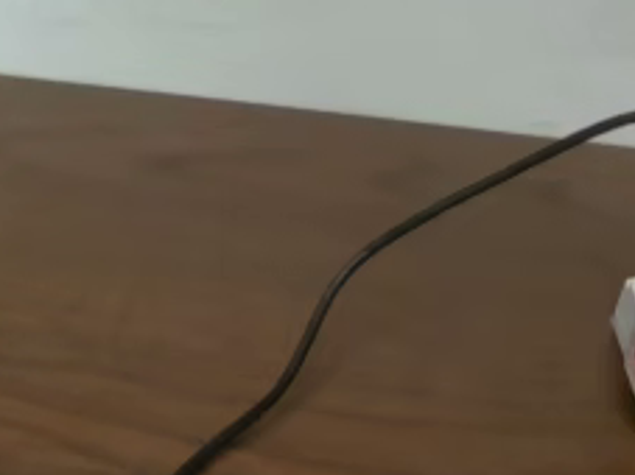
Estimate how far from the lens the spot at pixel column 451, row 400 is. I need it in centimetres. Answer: 37.3
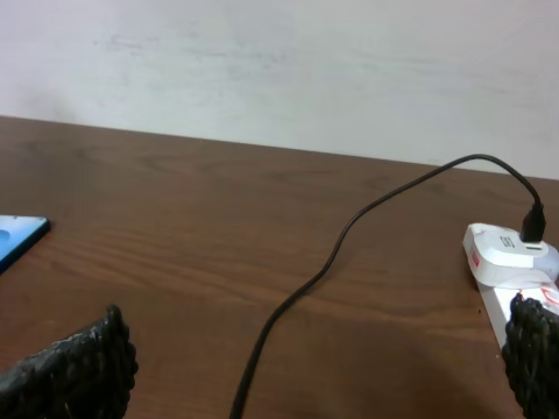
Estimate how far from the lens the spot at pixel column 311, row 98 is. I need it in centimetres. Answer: 58.0
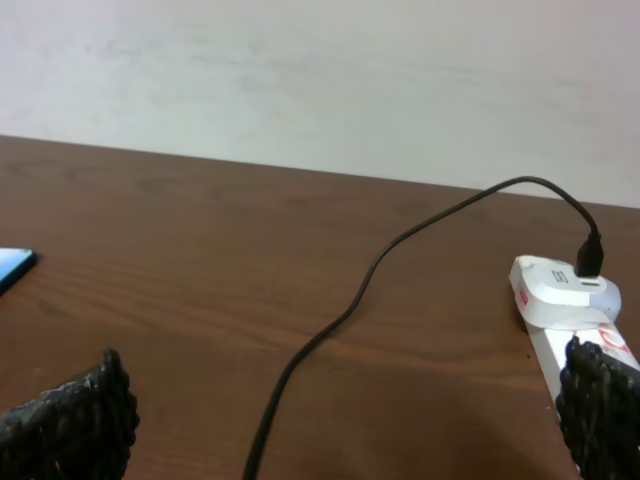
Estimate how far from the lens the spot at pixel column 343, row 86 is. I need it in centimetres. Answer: 56.3
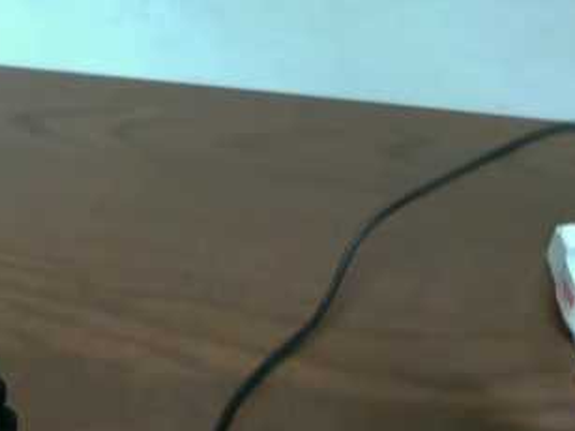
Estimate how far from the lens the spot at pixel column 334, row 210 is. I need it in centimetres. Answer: 44.8
